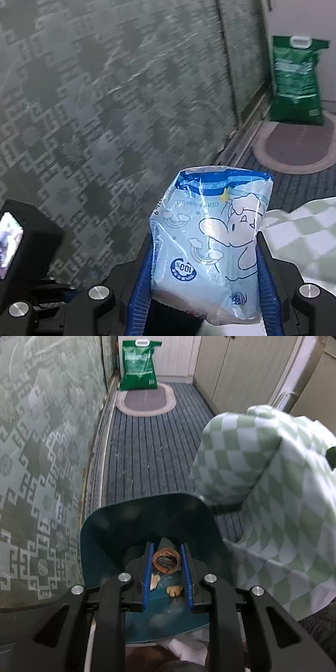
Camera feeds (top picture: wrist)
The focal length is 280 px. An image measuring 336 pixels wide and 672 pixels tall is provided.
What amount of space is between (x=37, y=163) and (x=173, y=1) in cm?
49.8

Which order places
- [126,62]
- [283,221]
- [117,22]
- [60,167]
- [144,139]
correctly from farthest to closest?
1. [144,139]
2. [126,62]
3. [117,22]
4. [60,167]
5. [283,221]

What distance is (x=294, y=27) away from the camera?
3.523ft

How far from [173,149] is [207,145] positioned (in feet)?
0.62

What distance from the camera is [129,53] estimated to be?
520 millimetres

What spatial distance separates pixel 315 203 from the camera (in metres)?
0.29

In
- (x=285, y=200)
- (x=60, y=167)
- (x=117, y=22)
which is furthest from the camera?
(x=285, y=200)

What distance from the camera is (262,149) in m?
1.11

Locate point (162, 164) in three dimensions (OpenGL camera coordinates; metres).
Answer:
(-0.013, 0.008, -0.671)

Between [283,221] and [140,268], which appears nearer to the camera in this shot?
[140,268]

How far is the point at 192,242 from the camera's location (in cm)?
11.4

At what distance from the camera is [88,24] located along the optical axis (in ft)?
1.39

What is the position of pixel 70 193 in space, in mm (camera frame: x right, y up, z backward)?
(-168, -43, -456)

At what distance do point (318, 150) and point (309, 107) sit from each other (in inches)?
9.58

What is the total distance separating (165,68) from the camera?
0.63 metres

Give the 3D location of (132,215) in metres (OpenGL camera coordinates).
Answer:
(-0.078, -0.104, -0.601)

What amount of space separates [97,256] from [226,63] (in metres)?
0.74

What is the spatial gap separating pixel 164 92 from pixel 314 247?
0.51m

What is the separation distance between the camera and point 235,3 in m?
0.96

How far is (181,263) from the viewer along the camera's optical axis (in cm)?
10.9

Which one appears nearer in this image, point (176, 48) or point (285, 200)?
point (176, 48)

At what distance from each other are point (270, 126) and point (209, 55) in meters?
0.59

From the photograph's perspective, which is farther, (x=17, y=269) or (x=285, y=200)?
(x=285, y=200)
